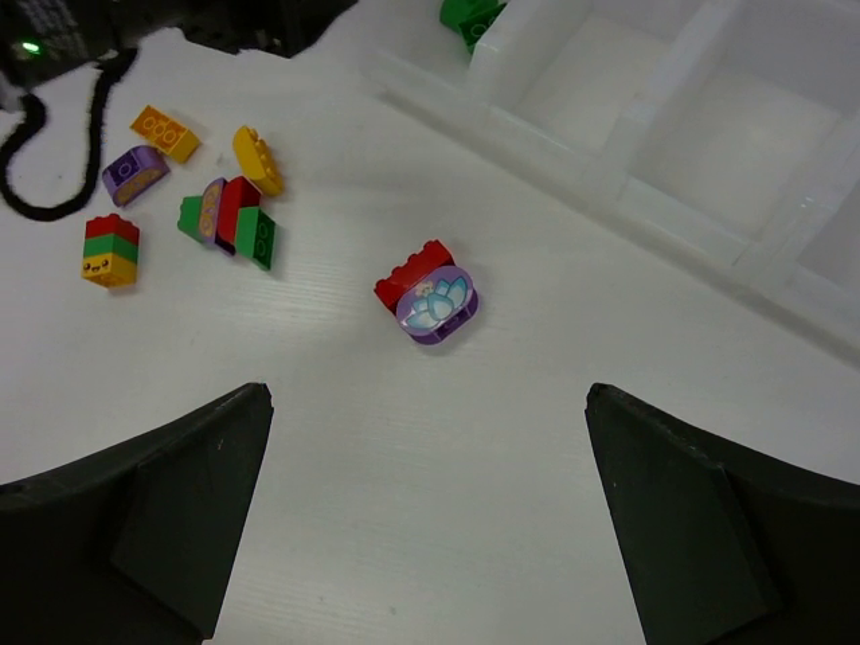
Question: Can you tell how far the yellow brick at <105, 269> is from the camera, in inches?
Answer: 18.3 inches

Question: If I wanted my jaws lined up with the yellow brick at <105, 269>, how far would I slide sideways, in inches?
Answer: 11.3 inches left

